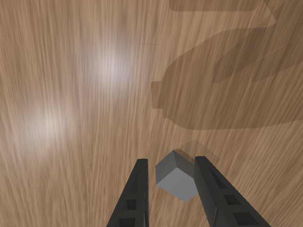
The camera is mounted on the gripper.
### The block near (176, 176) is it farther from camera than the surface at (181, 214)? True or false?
False.

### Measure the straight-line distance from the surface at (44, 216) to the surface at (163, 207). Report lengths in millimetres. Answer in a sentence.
The estimated distance from the surface at (163, 207) to the surface at (44, 216) is 150 mm.

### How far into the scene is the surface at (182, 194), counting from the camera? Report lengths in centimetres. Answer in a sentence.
The estimated depth of the surface at (182, 194) from the camera is 15.4 cm.

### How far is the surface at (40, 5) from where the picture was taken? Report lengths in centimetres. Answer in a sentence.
The range from the camera to the surface at (40, 5) is 11.1 cm.

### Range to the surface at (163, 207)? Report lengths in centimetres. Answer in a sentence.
The estimated depth of the surface at (163, 207) from the camera is 19.8 cm.

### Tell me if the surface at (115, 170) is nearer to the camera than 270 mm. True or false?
True.

